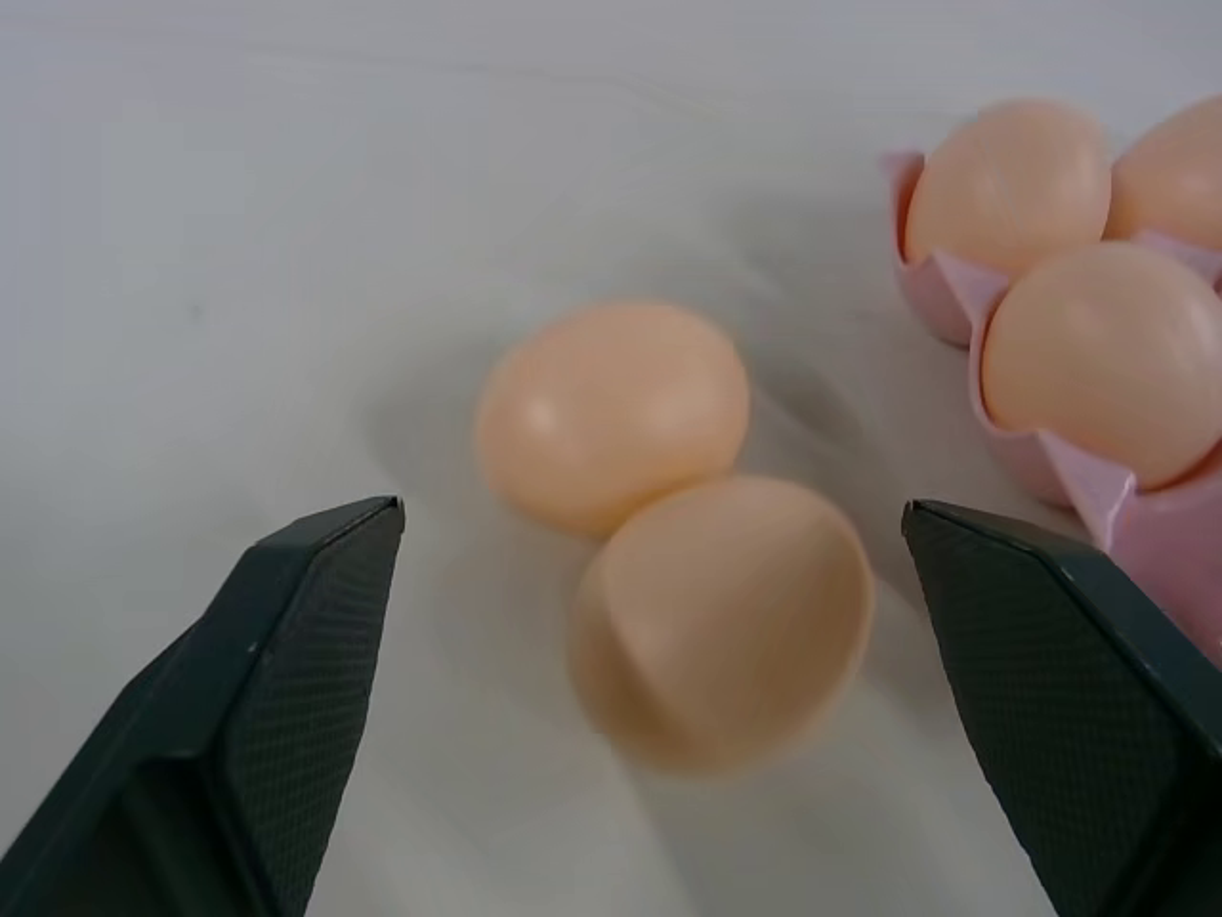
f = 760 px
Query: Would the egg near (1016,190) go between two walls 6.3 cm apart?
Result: Yes.
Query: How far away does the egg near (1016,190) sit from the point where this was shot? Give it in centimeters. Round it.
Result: Approximately 16 cm.
